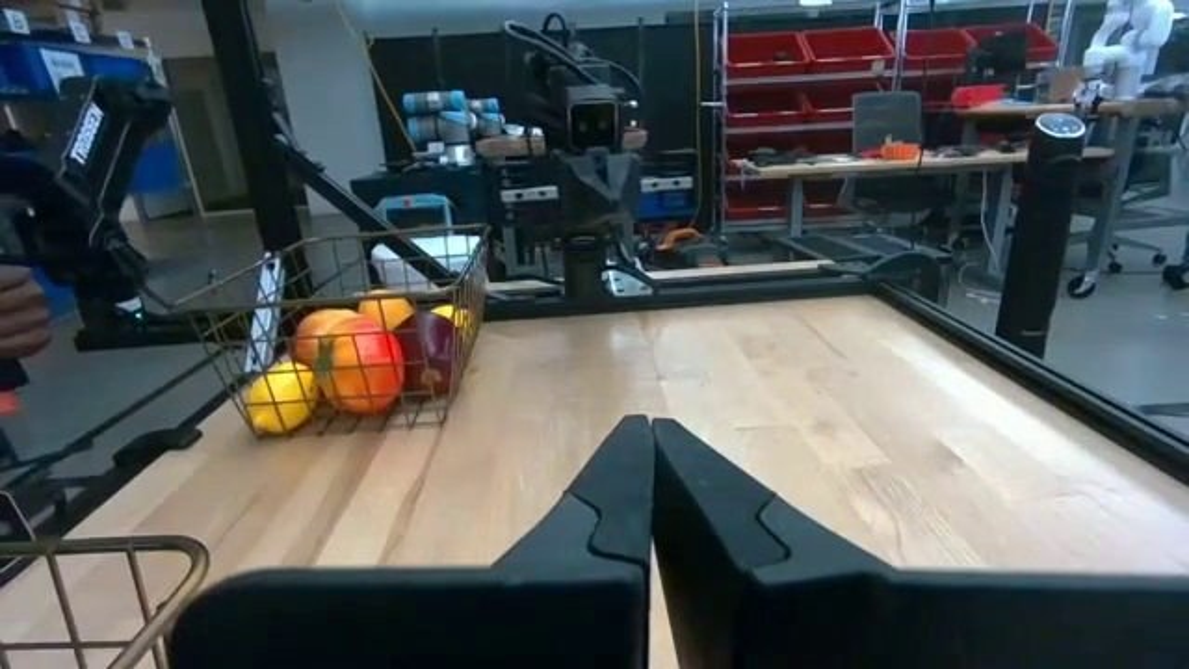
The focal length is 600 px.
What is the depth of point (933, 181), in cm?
350.4
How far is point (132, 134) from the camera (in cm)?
73.2
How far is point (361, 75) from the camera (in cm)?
397.5
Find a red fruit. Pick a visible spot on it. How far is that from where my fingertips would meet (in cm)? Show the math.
Where the fingertips would meet: at (659, 440), depth ≈ 10.9 cm
Red fruit: at (428, 335), depth ≈ 54.0 cm
Forward = object depth - fingertip depth = 54.0 - 10.9 = 43.1 cm
Right of the fingertips ≈ -16.6 cm
Down from the fingertips ≈ -2.0 cm
Total distance = √(forward² + right² + down²) = √(43.1² + (-16.6)² + (-2.0)²) = 46.2 cm
